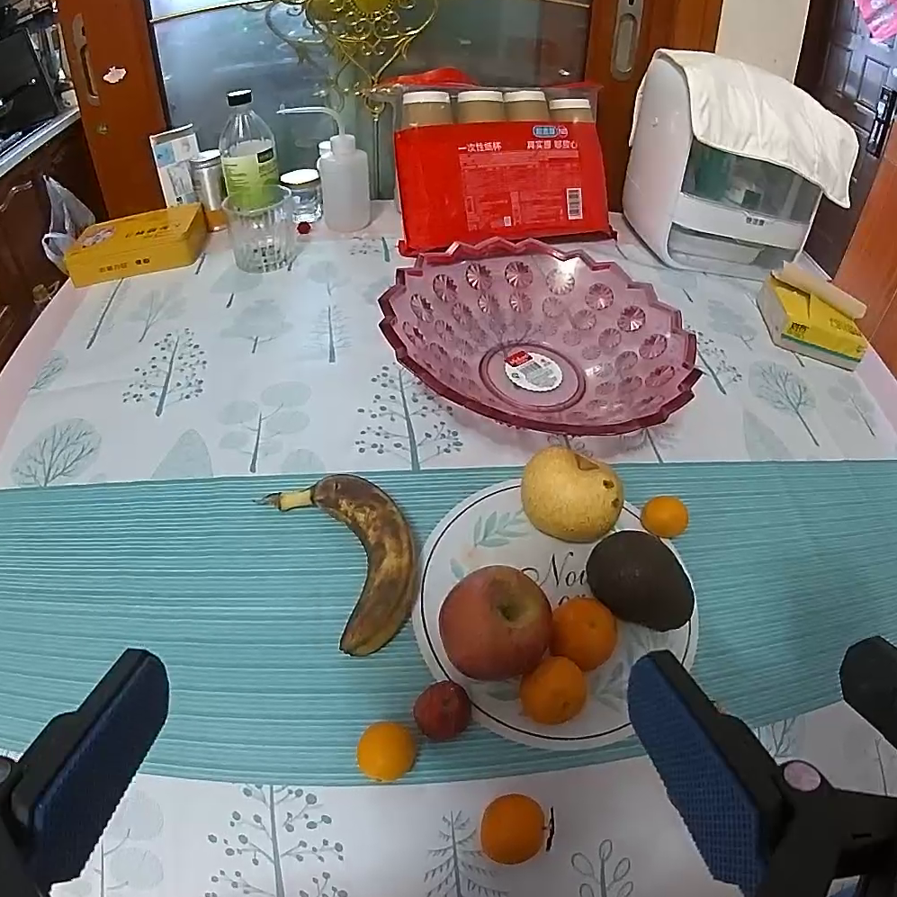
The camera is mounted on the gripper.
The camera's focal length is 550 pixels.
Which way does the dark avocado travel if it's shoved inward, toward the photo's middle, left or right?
left
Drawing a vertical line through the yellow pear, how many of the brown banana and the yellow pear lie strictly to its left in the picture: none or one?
one
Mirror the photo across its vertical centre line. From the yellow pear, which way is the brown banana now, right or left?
right
